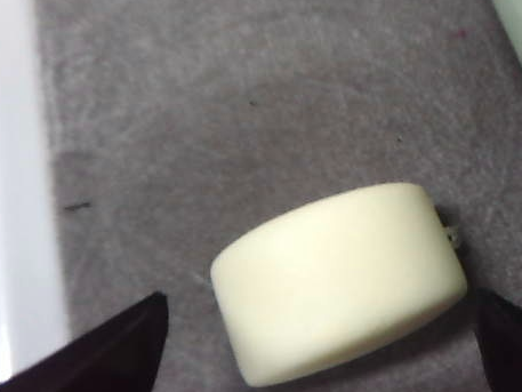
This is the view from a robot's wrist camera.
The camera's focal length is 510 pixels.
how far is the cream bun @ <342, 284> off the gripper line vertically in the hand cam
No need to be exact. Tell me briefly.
Target offset 1 cm up.
